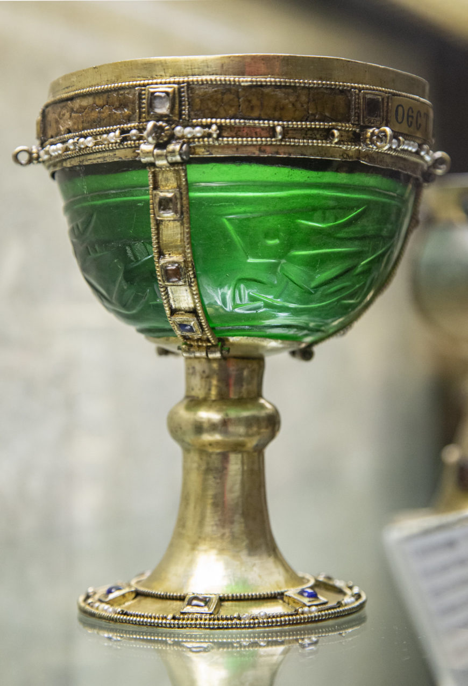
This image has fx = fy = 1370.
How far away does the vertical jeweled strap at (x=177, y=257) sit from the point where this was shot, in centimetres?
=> That's 45.6 cm.
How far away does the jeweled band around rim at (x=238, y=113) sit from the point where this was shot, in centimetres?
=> That's 44.2 cm.
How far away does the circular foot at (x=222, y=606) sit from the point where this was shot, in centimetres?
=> That's 48.1 cm.
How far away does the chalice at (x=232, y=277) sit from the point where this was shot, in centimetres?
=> That's 46.3 cm.
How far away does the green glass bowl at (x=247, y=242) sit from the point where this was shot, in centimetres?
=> That's 45.9 cm.
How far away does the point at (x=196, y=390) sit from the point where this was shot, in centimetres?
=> That's 50.4 cm.
